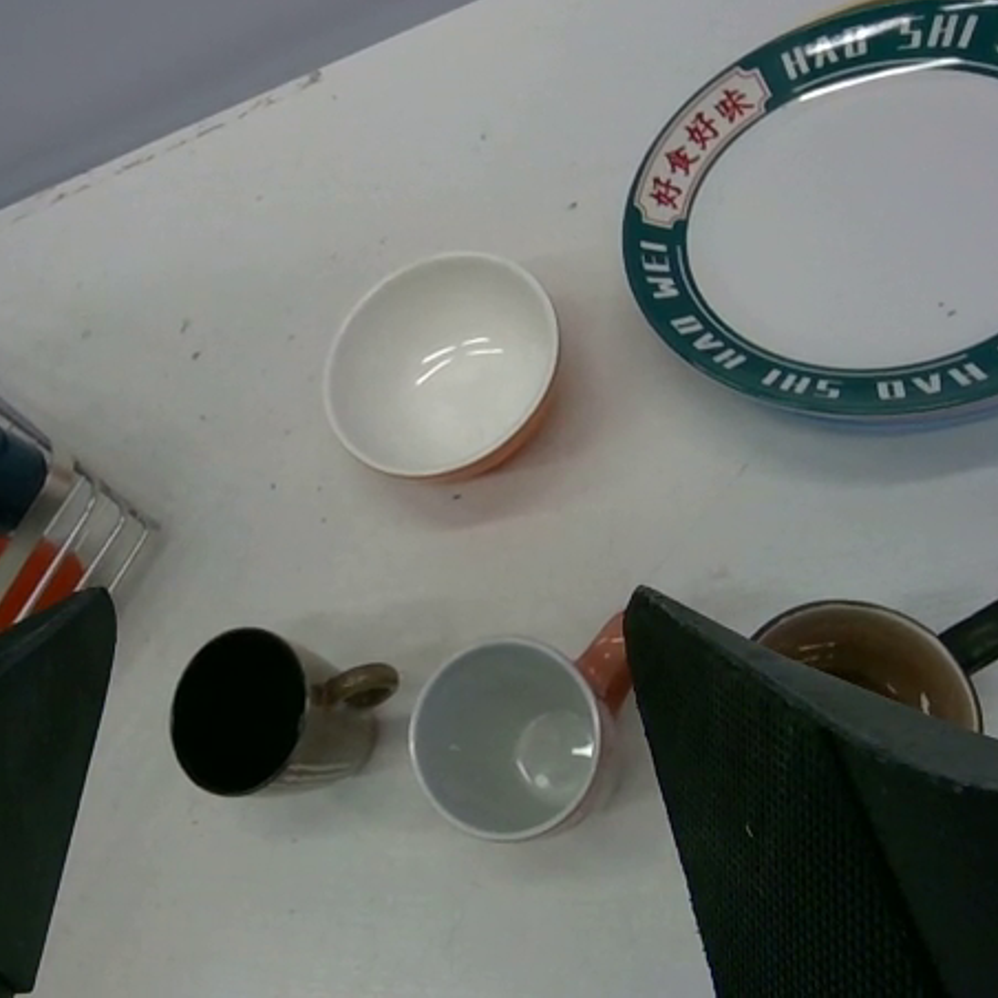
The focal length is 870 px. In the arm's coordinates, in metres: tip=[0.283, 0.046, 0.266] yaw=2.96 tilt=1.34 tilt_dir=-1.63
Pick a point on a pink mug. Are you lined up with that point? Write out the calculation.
Pink mug: at (513, 720)
Spot straight below the gripper: (600, 726)
Gap right in the picture: about -0.044 m
Gap up in the picture: about 0.012 m
Picture right, in the arm's axes = (cos(yaw), sin(yaw)) = (cos(2.96), sin(2.96)) = (-0.984, 0.181)
Picture up, in the arm's axes = (-sin(yaw), cos(yaw)) = (-0.181, -0.984)
Move = gap right * picture right + gap up * picture up = -0.044 * (-0.984, 0.181) + 0.012 * (-0.181, -0.984) = (0.041, -0.020) m
New position = tip + move = (0.283, 0.046) + (0.041, -0.020) = (0.324, 0.026) m
Distance to move = sqrt(0.041^2 + (-0.020)^2) = 0.046 m
Lined up (within 0.02 m)? 0.046 >= 0.02, so no
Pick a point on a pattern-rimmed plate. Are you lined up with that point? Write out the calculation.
Pattern-rimmed plate: at (842, 252)
Spot straight below the gripper: (600, 726)
Gap right in the picture: about 0.111 m
Gap up in the picture: about 0.192 m
Picture right, in the arm's axes = (cos(yaw), sin(yaw)) = (cos(2.96), sin(2.96)) = (-0.984, 0.181)
Picture up, in the arm's axes = (-sin(yaw), cos(yaw)) = (-0.181, -0.984)
Move = gap right * picture right + gap up * picture up = 0.111 * (-0.984, 0.181) + 0.192 * (-0.181, -0.984) = (-0.144, -0.169) m
New position = tip + move = (0.283, 0.046) + (-0.144, -0.169) = (0.139, -0.123) m
Distance to move = sqrt((-0.144)^2 + (-0.169)^2) = 0.222 m
Lined up (within 0.02 m)? 0.222 >= 0.02, so no
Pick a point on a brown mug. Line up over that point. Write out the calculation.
Brown mug: at (268, 720)
Spot straight below the gripper: (600, 726)
Gap right in the picture: about -0.165 m
Gap up in the picture: about 0.023 m
Picture right, in the arm's axes = (cos(yaw), sin(yaw)) = (cos(2.96), sin(2.96)) = (-0.984, 0.181)
Picture up, in the arm's axes = (-sin(yaw), cos(yaw)) = (-0.181, -0.984)
Move = gap right * picture right + gap up * picture up = -0.165 * (-0.984, 0.181) + 0.023 * (-0.181, -0.984) = (0.158, -0.052) m
New position = tip + move = (0.283, 0.046) + (0.158, -0.052) = (0.441, -0.006) m
Distance to move = sqrt(0.158^2 + (-0.052)^2) = 0.166 m
Already lined up (within 0.02 m)? 0.166 >= 0.02, so no
